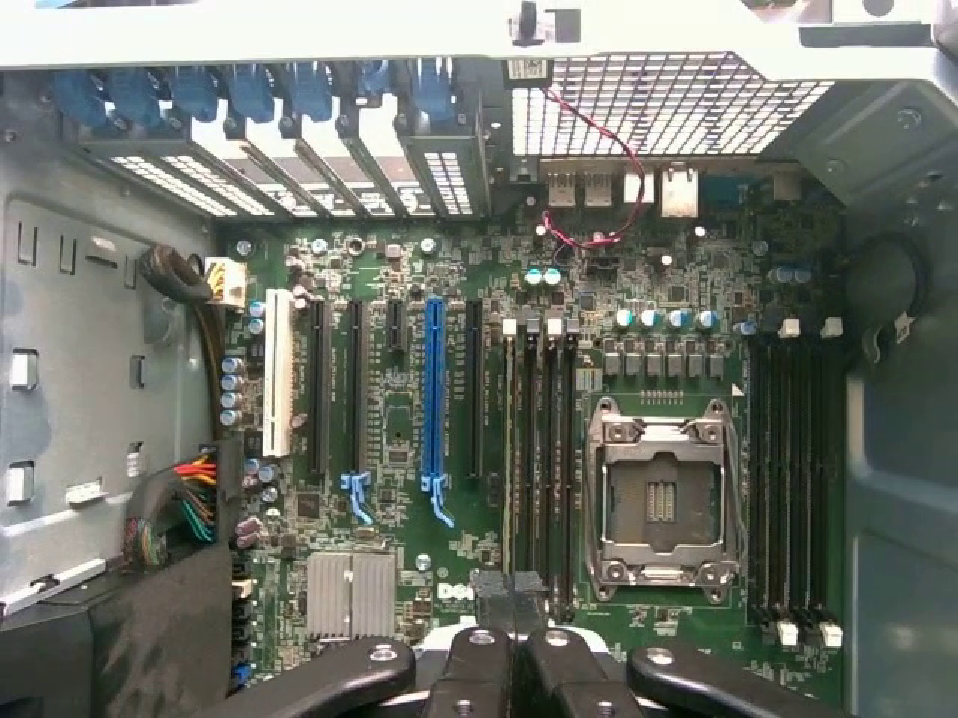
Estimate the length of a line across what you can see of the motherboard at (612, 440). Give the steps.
True size ≈ 30.7 cm
Endpoints: (246, 440), (841, 440)
Apparent size = 841 - 246 = 595 px
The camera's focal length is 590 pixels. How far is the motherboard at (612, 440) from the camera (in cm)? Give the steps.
Distance = focal length × true size / apparent size = 590 × 30.7 / 595 = 30.4 cm
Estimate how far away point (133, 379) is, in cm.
25.7
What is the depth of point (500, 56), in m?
0.160
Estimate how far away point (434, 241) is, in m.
0.312
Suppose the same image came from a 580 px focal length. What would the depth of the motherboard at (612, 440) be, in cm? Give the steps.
Distance = focal length × true size / apparent size = 580 × 30.7 / 595 = 29.9 cm
